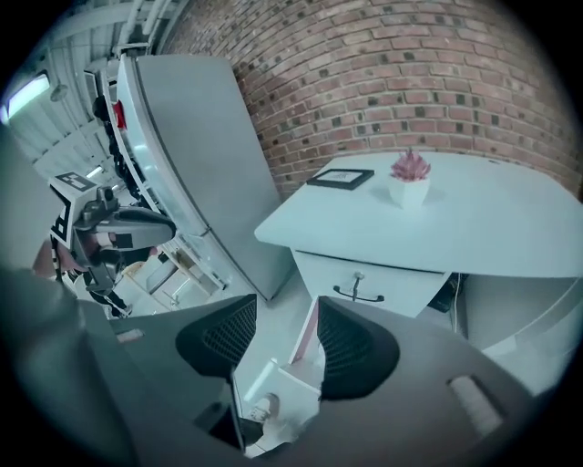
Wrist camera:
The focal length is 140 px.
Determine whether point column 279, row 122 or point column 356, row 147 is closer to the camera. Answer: point column 356, row 147
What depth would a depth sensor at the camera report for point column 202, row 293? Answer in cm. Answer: 109.5
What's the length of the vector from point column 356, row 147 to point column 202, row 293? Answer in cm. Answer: 158.6
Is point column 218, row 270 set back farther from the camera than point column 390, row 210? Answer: Yes.
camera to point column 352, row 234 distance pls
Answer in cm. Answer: 17.3
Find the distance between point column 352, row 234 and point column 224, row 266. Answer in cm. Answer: 67.1
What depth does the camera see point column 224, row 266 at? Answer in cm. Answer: 66.3
